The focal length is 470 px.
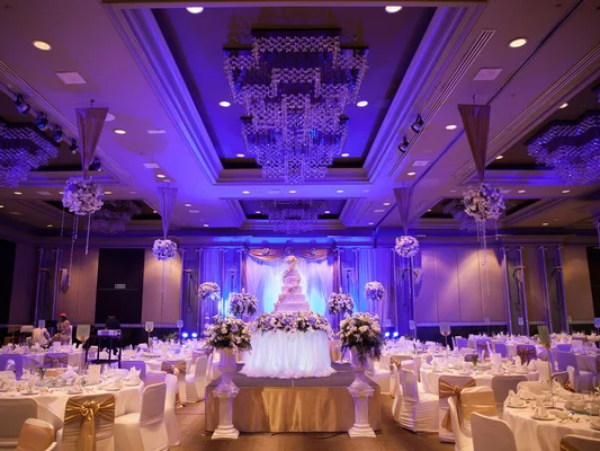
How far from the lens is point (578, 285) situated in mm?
16795

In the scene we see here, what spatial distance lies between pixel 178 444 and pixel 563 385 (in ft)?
15.5

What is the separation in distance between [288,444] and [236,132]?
5609mm

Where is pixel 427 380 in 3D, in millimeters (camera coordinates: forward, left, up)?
(6683, -1815, -2208)

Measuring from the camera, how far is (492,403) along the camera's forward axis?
180 inches

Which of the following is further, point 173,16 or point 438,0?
point 173,16

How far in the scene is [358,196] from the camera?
39.4 ft

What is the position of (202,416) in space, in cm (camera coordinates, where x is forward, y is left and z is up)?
(757, 159, -309)

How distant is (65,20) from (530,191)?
34.7 ft

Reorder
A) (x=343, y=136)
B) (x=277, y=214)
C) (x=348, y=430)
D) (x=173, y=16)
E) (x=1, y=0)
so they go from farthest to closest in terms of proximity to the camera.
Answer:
1. (x=277, y=214)
2. (x=343, y=136)
3. (x=348, y=430)
4. (x=173, y=16)
5. (x=1, y=0)

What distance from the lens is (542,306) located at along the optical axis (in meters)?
16.3

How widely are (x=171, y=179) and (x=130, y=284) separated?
7.76m

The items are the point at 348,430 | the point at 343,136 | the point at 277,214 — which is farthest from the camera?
the point at 277,214

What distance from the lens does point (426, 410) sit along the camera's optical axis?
254 inches

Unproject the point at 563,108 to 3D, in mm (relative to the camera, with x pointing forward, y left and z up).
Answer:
(7816, -4387, 1941)

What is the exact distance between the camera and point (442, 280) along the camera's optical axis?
1656 centimetres

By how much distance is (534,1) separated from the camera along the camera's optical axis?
14.6ft

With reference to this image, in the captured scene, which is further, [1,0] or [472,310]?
[472,310]

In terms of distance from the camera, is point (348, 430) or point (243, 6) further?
point (348, 430)

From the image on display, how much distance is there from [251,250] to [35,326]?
297 inches

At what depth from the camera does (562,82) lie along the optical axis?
243 inches

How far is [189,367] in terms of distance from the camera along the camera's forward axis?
9.19 meters

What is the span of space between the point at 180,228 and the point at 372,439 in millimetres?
11746
